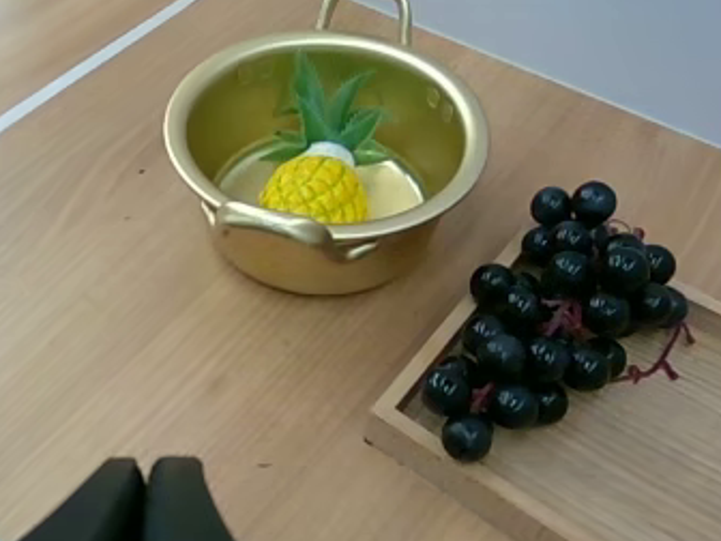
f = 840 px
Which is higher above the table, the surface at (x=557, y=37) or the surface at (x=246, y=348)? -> surface at (x=557, y=37)
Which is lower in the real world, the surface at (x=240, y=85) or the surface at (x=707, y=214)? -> surface at (x=707, y=214)
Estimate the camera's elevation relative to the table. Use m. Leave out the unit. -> 0.344
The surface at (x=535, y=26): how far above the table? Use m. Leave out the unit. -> 0.034
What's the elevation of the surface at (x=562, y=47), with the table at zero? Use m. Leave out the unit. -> 0.026
